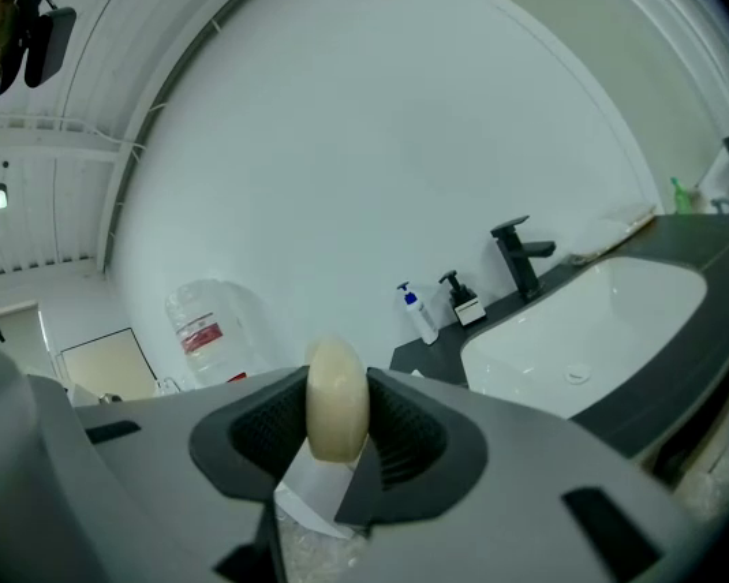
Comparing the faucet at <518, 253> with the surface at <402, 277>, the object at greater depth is the surface at <402, 277>.
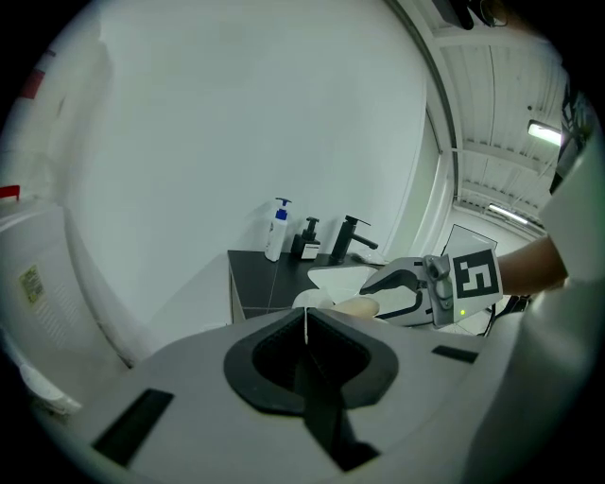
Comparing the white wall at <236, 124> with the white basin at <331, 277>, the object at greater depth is the white basin.
